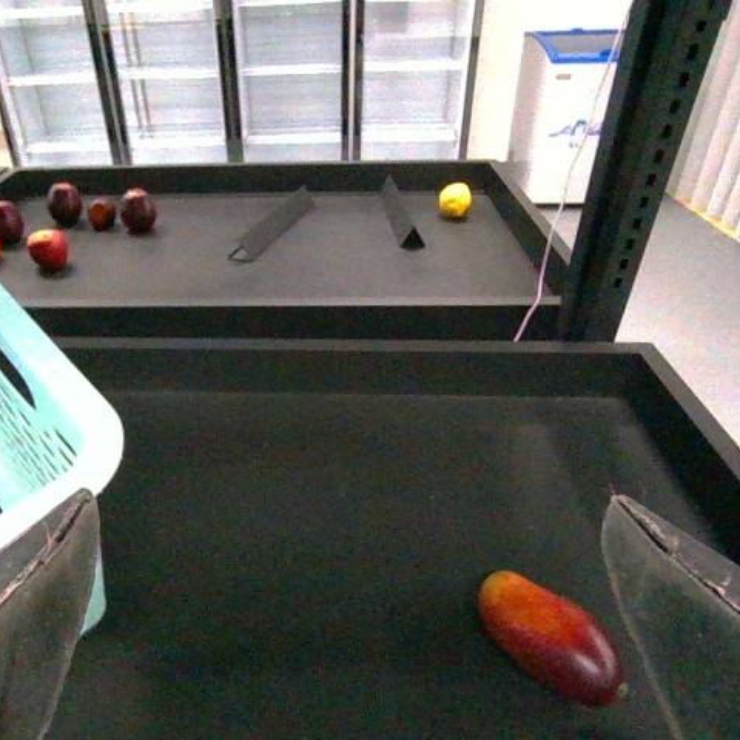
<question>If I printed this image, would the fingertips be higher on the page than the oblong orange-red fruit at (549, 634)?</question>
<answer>yes</answer>
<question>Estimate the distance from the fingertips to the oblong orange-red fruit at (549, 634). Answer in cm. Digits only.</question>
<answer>45</answer>
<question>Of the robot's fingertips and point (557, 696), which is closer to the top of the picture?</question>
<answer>the robot's fingertips</answer>
